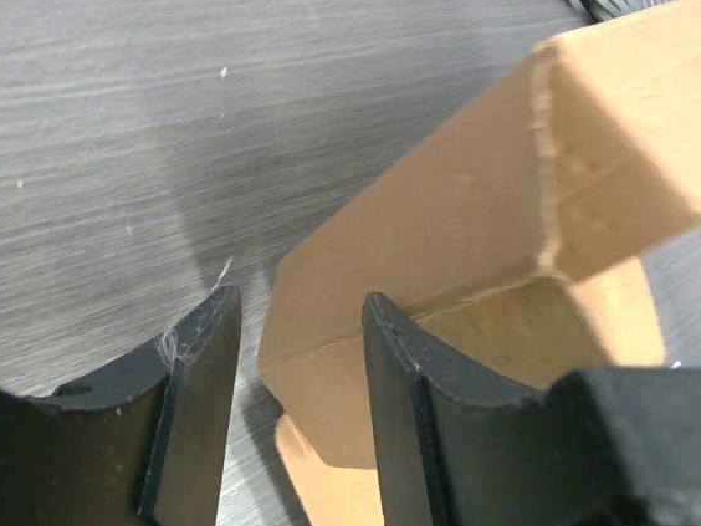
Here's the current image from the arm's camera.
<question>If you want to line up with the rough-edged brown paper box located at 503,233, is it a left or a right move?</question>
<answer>right</answer>
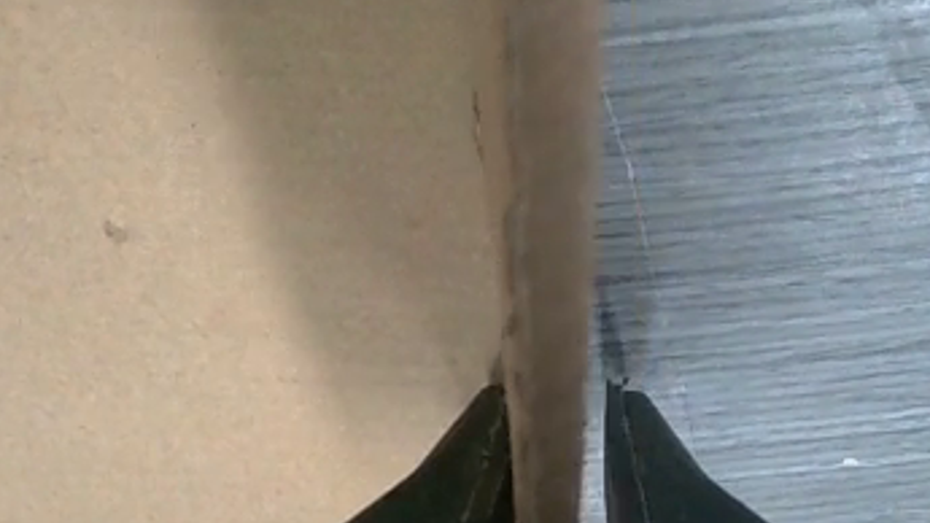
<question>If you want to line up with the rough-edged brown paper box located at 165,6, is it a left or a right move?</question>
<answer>left</answer>
